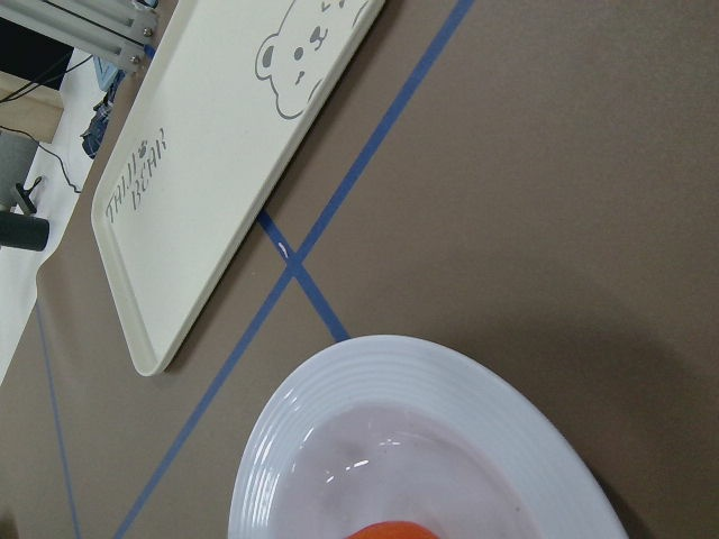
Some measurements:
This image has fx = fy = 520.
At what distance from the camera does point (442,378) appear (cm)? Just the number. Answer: 21.0
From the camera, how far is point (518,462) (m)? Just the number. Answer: 0.184
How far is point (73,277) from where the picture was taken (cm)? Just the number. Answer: 62.2
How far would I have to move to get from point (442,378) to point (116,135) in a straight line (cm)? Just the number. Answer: 52.5
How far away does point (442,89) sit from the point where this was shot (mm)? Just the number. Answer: 273
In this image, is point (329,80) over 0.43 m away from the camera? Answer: no
